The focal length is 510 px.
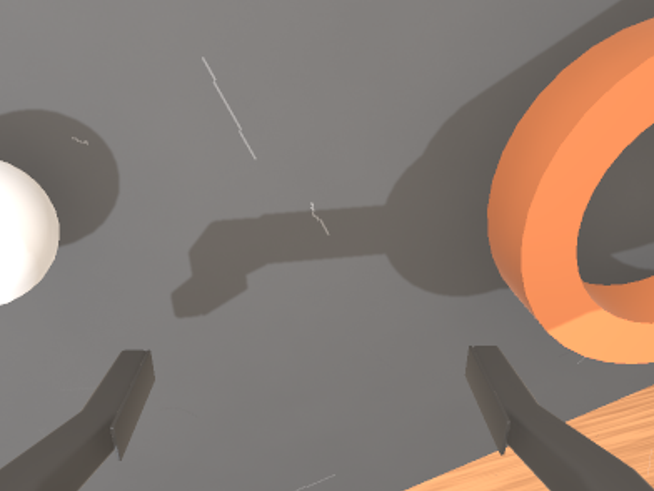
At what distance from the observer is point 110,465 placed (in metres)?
0.20

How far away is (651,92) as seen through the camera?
5.31 inches

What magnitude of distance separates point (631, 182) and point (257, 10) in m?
0.13

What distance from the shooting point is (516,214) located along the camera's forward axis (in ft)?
0.50

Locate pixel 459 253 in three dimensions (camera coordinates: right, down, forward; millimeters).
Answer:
(45, 3, 178)

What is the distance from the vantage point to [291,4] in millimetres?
135

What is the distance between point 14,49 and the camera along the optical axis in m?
0.13

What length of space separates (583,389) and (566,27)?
0.15m

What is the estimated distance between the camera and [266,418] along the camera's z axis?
201mm

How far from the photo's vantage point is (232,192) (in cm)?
15.6

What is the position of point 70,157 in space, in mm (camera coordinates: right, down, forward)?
(-73, -25, 145)

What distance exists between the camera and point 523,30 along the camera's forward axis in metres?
0.15

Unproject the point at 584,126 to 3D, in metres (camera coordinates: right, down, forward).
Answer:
(0.067, -0.031, 0.137)

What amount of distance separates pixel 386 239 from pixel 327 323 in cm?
3.7

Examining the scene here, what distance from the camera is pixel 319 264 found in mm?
172
